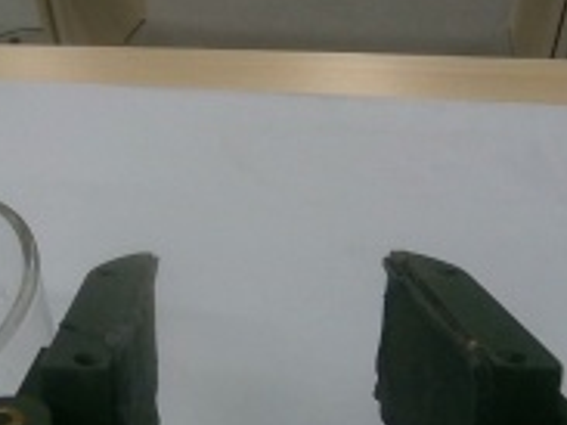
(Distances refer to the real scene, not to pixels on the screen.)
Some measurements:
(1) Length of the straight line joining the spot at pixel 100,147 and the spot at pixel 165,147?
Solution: Roughly 0.033 m.
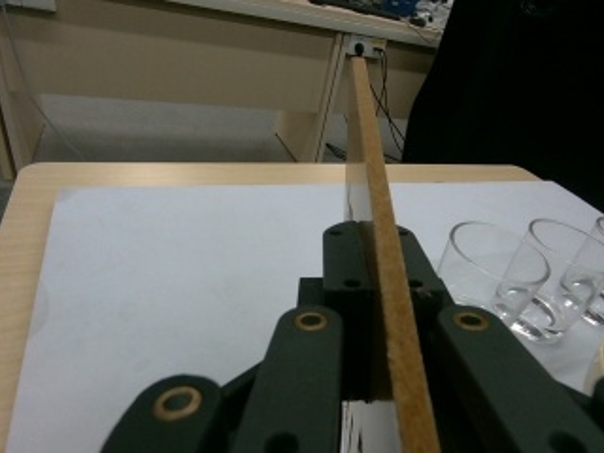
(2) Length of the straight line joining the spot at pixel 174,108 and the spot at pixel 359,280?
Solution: Roughly 2.633 m.
